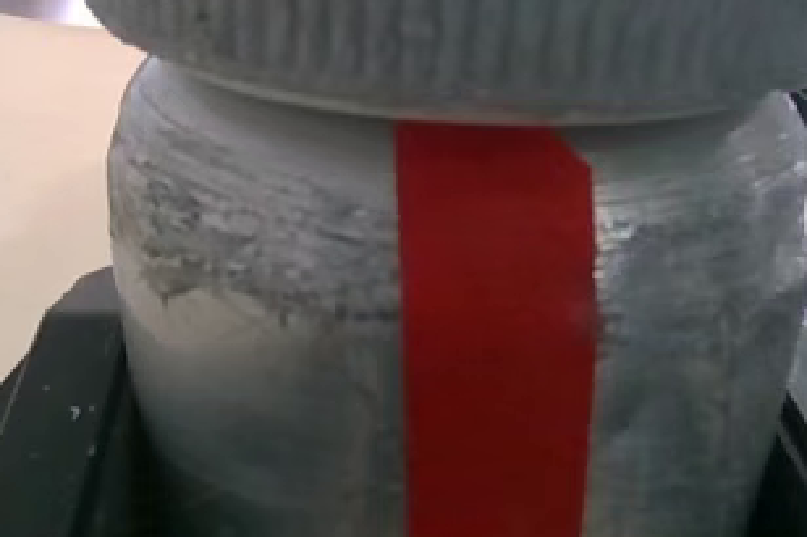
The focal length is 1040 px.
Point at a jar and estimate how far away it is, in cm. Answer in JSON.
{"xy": [467, 454], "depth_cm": 5.7}
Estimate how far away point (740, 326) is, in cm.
5.9
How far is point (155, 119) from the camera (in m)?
0.063
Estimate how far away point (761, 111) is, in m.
0.062
